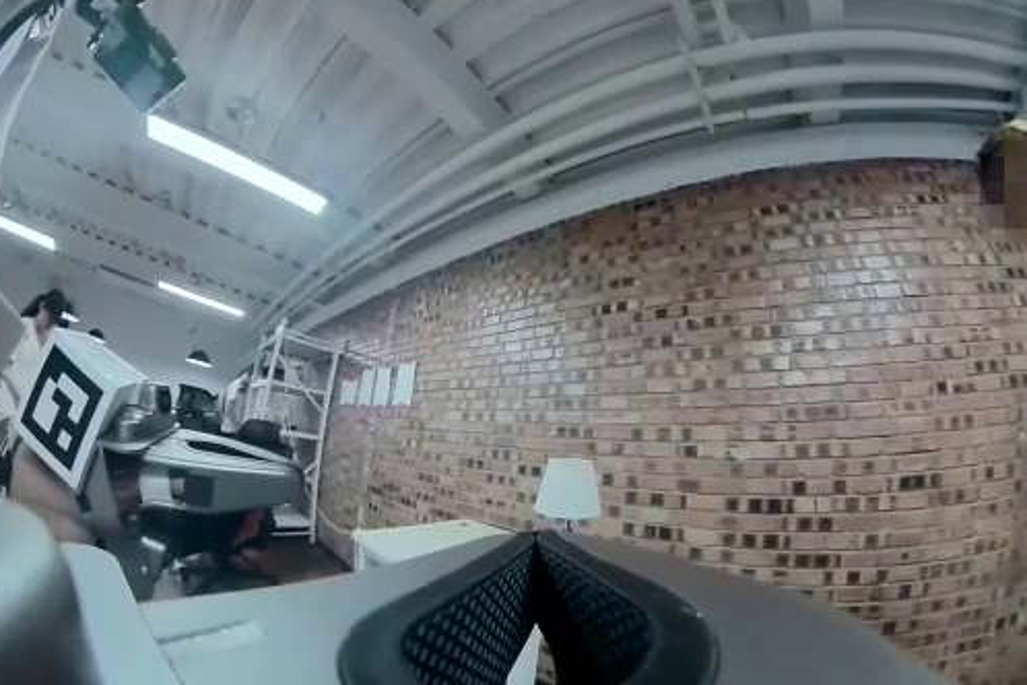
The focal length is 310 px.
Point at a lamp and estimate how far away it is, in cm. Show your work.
Position in the image: (568, 487)
Edges: (539, 493), (599, 493)
Apparent span = 599 − 539 = 60 px
True span ≈ 18.6 cm
Distance = focal length × true span ÷ apparent span = 310 × 18.6 ÷ 60 = 96.1 cm
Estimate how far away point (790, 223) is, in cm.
97.4
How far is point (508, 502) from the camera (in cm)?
138.8
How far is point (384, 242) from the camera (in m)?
2.219
